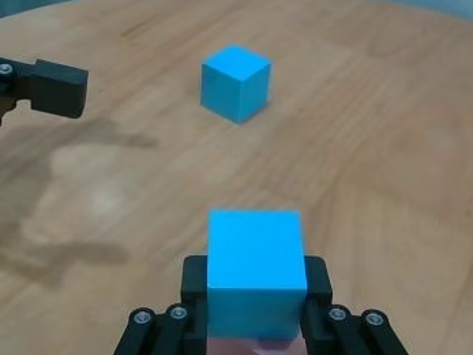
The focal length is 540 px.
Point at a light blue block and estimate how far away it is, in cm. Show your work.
Location: (255, 265)
Edges: (256, 210), (256, 337)
Apparent size = 337 − 210 = 127 px
Actual size ≈ 3.8 cm
Distance from the camera = focal length × actual size / apparent size = 540 × 3.8 / 127 = 16.2 cm
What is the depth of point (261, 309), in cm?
15.3
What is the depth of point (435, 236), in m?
0.258
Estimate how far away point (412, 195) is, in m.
0.279
